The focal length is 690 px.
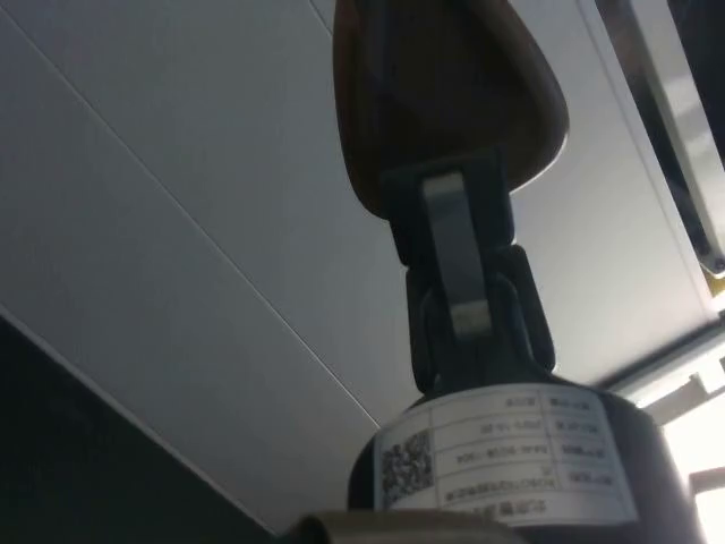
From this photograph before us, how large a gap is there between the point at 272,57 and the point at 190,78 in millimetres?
139

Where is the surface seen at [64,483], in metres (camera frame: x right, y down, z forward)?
(-0.585, 0.388, 1.354)

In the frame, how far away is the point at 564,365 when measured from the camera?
1661 millimetres

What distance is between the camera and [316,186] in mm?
1290

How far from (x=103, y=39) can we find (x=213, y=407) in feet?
2.664

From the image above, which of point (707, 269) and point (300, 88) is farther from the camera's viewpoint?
point (707, 269)

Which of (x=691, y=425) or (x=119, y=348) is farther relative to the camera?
(x=691, y=425)

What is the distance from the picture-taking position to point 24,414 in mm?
1339

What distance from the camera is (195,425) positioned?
5.170 feet

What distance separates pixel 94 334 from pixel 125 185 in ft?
1.128

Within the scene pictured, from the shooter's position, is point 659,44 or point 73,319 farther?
point 659,44

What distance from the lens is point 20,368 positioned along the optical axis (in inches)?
53.63

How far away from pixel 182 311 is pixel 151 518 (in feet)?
1.559

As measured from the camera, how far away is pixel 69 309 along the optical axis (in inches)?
53.19

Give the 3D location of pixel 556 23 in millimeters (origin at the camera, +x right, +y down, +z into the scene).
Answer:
(330, -449, 1194)

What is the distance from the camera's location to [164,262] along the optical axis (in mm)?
1329

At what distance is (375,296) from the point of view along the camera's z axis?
1.452 m

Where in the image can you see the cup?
[448,92]
